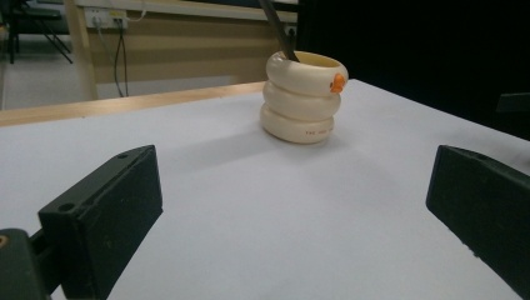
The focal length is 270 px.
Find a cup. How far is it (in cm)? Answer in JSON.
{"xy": [304, 84], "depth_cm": 30.8}
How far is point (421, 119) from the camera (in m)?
0.494
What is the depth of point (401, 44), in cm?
121.3
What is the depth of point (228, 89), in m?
0.562
